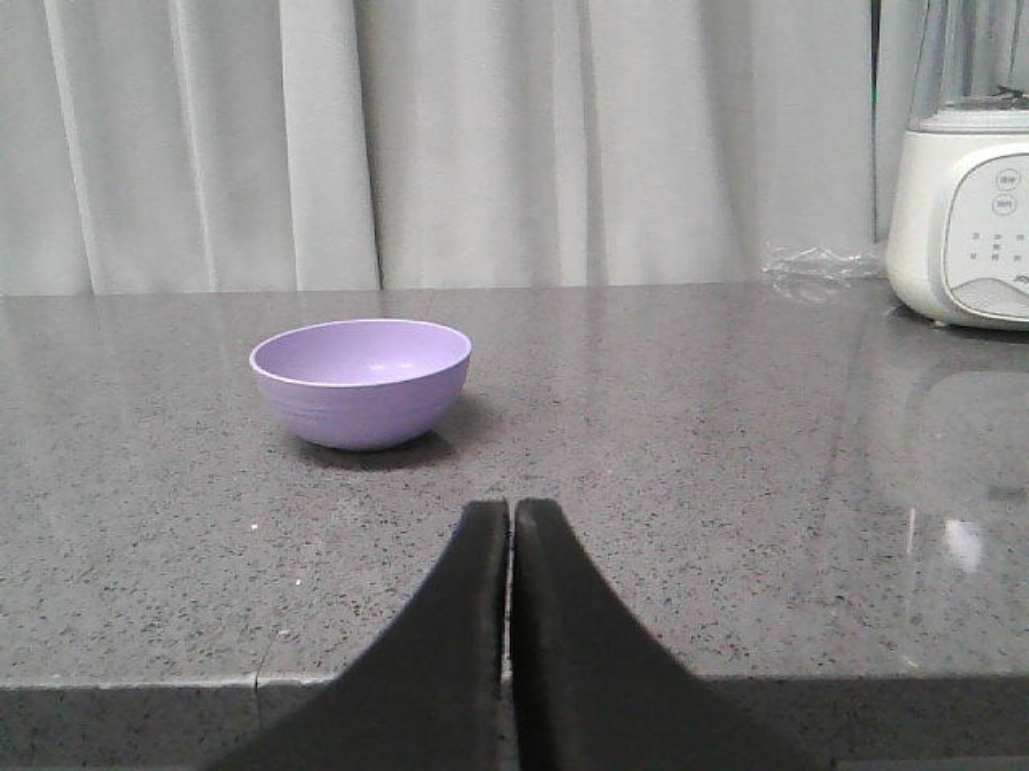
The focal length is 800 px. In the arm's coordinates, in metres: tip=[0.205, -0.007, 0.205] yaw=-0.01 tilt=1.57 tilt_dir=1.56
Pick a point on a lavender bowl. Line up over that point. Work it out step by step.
Lavender bowl: pixel (373, 402)
Where the gripper would land: below the image
Offset right in the image ≈ -0.070 m
Offset up in the image ≈ 0.298 m
Image right, in the arm's axes = (cos(yaw), sin(yaw)) = (cos(-0.01), sin(-0.01)) = (1.000, -0.010)
Image up, in the arm's axes = (-sin(yaw), cos(yaw)) = (0.010, 1.000)
Move = offset right · image right + offset up · image up = -0.070 · (1.000, -0.010) + 0.298 · (0.010, 1.000) = (-0.067, 0.299) m
New position = tip + move = (0.205, -0.007) + (-0.067, 0.299) = (0.138, 0.292) m
Distance to move = √((-0.067)² + 0.299²) = 0.306 m
Lined up before moving (within 0.02 m)? 0.306 ≥ 0.02, so no
